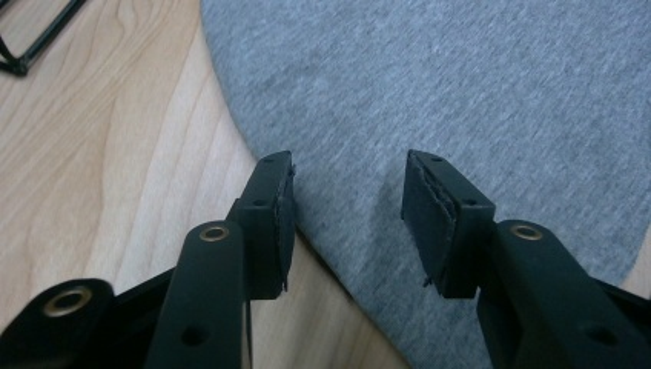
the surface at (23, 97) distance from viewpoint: 13.3cm.
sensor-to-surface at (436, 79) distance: 12.2cm.
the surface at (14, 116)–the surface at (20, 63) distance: 2.4cm.
